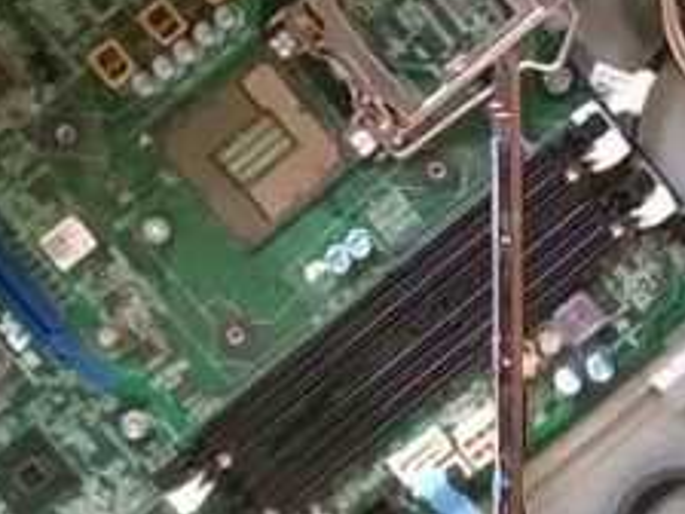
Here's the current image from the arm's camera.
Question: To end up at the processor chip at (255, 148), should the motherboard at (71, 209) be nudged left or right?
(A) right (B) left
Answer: (A)

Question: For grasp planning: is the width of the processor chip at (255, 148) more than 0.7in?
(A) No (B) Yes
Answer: (B)

